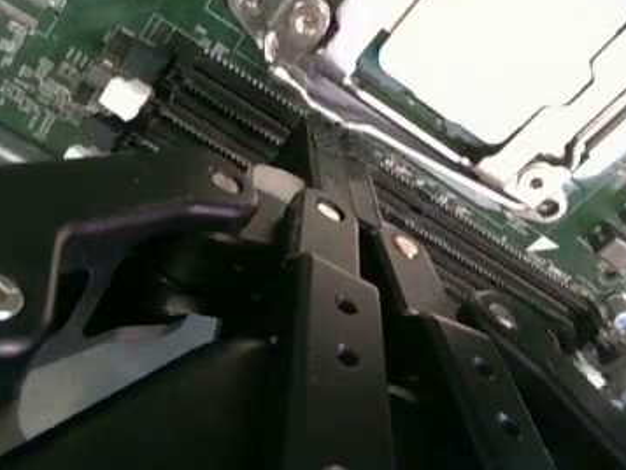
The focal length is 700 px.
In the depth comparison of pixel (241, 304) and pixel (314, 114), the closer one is pixel (241, 304).
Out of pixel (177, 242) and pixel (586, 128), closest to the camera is pixel (177, 242).
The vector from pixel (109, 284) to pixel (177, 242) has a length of 1.2 cm.
